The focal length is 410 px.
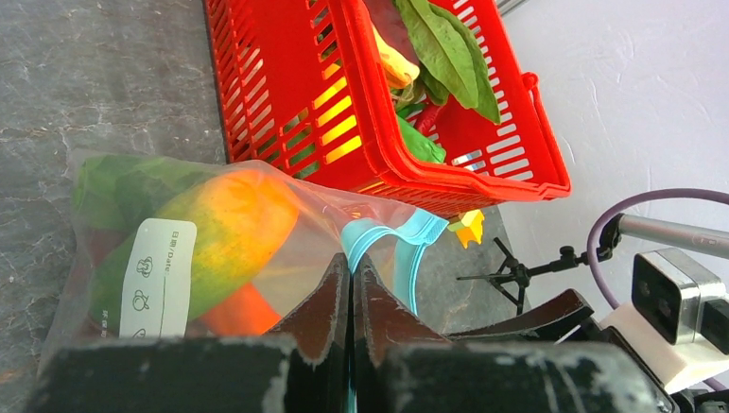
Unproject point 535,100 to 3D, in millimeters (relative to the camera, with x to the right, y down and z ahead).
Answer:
(202, -125, 486)

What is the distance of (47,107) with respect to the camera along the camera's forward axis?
33.5cm

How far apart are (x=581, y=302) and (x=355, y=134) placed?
0.18 metres

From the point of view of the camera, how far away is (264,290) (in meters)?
0.21

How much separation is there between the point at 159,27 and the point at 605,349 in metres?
0.52

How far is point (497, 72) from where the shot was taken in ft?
1.68

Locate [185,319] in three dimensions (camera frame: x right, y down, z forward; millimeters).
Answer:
(-91, 58, 205)

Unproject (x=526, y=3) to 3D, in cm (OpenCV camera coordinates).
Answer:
(34.9, -44.0, 88.7)

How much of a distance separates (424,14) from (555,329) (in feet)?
1.36

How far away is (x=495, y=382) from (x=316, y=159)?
0.29 meters

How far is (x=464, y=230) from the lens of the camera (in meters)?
0.71

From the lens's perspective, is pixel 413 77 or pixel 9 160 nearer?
pixel 9 160

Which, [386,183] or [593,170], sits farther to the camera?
[593,170]

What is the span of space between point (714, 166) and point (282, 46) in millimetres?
729

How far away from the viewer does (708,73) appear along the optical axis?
2.244ft

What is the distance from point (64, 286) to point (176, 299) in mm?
162

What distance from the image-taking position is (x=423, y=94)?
50.9 centimetres

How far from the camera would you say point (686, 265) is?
0.23 metres

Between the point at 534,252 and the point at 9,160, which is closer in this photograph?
the point at 9,160

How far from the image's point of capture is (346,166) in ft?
0.93

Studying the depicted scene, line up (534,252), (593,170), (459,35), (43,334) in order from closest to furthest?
1. (43,334)
2. (459,35)
3. (593,170)
4. (534,252)

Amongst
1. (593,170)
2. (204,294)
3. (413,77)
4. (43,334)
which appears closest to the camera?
(204,294)

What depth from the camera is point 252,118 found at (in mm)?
388
